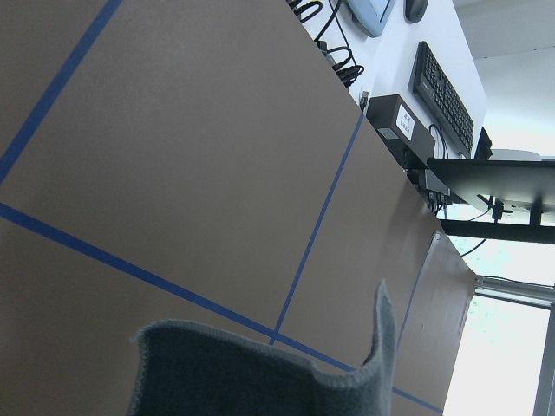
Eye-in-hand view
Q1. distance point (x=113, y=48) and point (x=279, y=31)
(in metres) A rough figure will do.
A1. Around 0.24 metres.

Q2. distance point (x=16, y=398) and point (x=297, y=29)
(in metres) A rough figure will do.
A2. Around 0.53 metres.

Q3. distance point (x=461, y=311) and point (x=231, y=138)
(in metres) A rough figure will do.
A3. Around 0.98 metres.

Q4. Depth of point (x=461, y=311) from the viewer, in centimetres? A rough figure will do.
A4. It's 117 centimetres away.

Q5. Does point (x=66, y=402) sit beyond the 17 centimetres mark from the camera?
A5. yes

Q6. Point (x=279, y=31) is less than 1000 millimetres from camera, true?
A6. yes

